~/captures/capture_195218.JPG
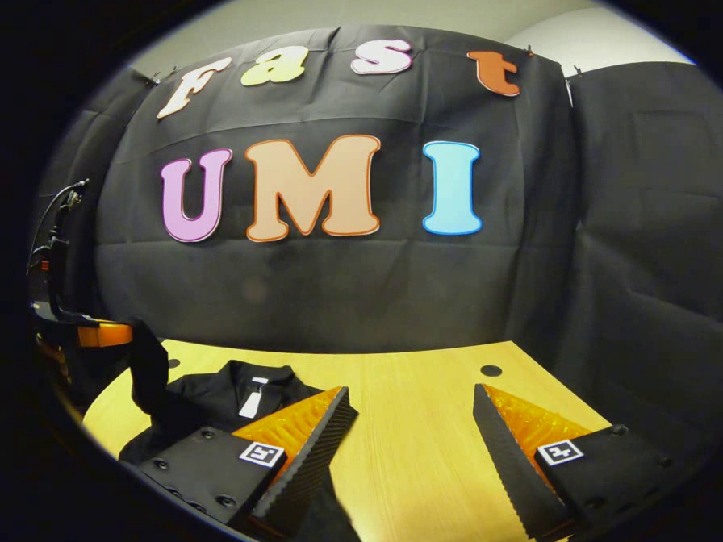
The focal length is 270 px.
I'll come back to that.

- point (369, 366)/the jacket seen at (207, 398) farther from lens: Point (369, 366)
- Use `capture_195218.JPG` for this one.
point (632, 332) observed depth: 47.6 cm
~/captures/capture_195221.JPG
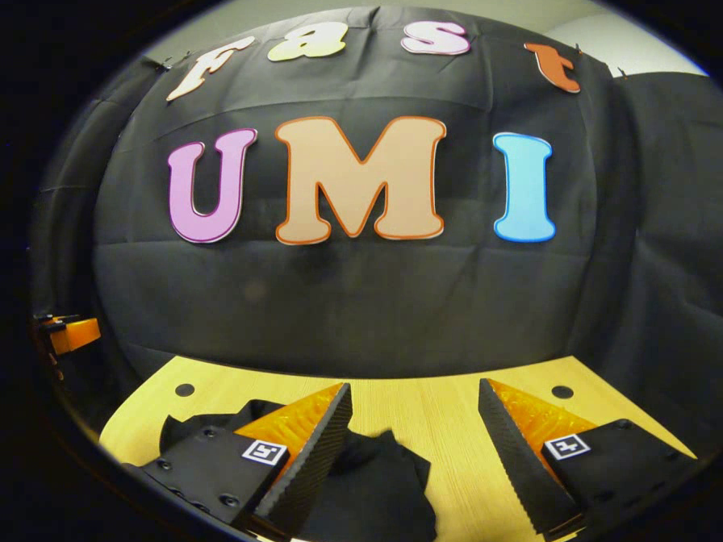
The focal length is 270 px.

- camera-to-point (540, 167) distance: 48.9 cm
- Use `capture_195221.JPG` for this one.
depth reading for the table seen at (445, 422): 39.7 cm
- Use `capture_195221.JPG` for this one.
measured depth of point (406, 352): 60.5 cm
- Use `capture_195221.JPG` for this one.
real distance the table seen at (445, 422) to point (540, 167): 67.5 cm
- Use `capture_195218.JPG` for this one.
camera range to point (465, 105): 61.5 cm
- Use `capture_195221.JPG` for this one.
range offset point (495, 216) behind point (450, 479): 27.6 cm
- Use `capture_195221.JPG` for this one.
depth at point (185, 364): 57.8 cm
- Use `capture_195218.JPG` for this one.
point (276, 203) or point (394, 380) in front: Point (394, 380)
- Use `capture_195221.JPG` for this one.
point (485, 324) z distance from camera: 57.7 cm
